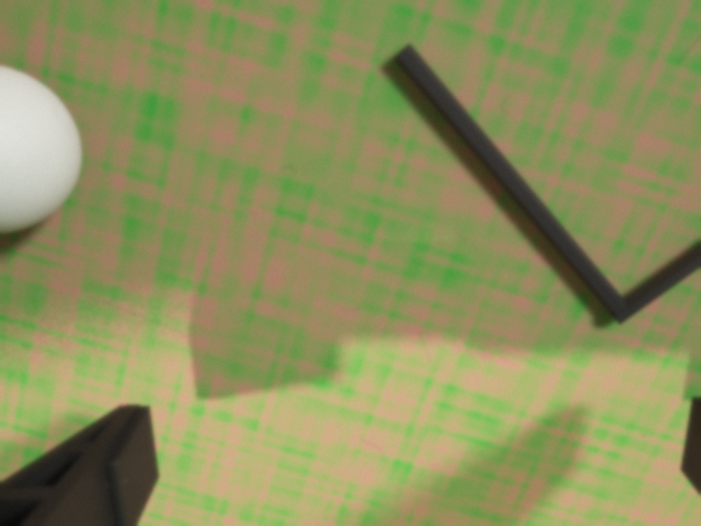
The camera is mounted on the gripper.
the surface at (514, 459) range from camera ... 14.1cm
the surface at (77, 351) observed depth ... 13.6cm
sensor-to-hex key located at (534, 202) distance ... 11.8cm
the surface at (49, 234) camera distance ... 12.7cm
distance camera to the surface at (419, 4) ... 11.1cm
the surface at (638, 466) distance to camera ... 14.1cm
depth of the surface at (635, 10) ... 11.0cm
